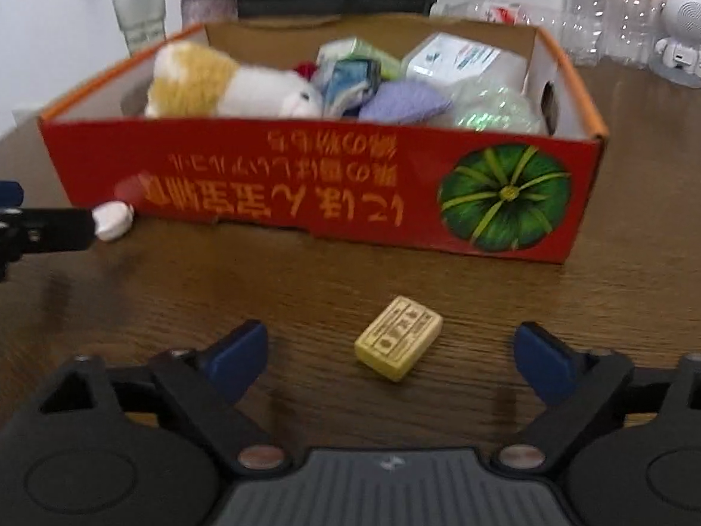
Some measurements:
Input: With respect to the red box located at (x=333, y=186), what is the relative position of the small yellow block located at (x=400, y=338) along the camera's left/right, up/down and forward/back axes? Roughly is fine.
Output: right: 0.03 m, down: 0.06 m and back: 0.04 m
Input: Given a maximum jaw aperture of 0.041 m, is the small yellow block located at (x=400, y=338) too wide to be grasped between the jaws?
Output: no
